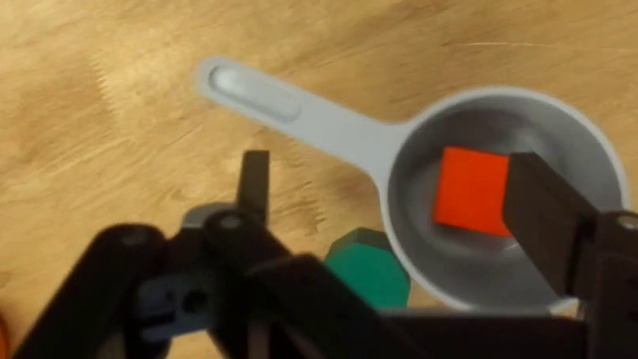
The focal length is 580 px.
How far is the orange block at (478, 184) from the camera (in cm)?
23.9
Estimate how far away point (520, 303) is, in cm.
21.3
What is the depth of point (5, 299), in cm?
31.1
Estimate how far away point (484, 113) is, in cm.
25.0
